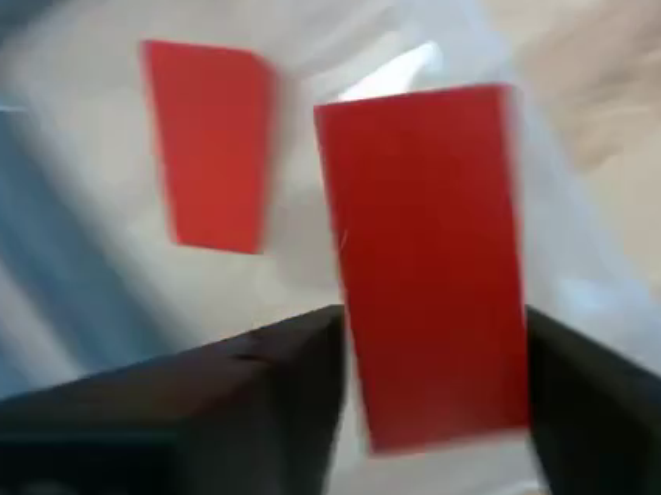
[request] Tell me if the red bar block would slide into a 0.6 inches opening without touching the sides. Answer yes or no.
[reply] no
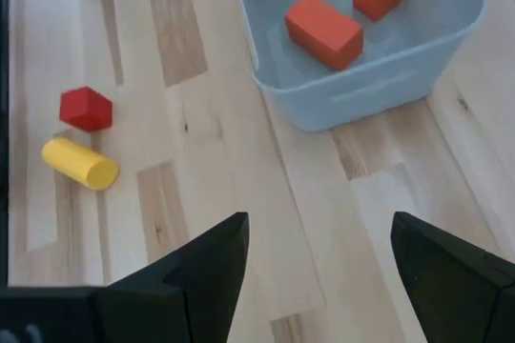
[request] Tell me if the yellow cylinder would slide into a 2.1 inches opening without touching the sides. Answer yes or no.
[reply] yes
